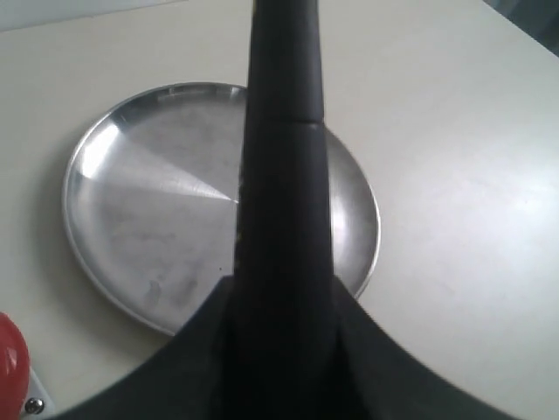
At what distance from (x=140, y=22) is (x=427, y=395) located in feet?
1.704

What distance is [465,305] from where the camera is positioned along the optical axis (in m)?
0.371

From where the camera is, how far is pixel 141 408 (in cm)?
6.2

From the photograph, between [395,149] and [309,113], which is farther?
[395,149]

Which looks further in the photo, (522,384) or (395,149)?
(395,149)

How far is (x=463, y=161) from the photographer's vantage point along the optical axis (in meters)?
0.485

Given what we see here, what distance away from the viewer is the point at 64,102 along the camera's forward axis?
402 mm

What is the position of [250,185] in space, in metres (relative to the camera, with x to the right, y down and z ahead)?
(-0.006, -0.001, 0.098)

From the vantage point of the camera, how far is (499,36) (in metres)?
0.687

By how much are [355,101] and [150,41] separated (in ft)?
0.791

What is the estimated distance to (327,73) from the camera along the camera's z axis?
517mm

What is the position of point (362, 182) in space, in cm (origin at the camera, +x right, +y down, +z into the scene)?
(8.1, -0.8, 40.9)

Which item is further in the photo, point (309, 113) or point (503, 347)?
point (503, 347)

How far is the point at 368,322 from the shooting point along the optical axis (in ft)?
0.295

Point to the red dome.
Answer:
[10, 362]

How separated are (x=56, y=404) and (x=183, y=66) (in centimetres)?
33.6

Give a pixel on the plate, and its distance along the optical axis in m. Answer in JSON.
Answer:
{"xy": [149, 201], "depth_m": 0.350}

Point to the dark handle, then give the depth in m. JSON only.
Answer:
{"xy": [284, 175], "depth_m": 0.097}

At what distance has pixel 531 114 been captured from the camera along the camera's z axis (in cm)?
57.9

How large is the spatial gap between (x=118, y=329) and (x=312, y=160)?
0.790 feet
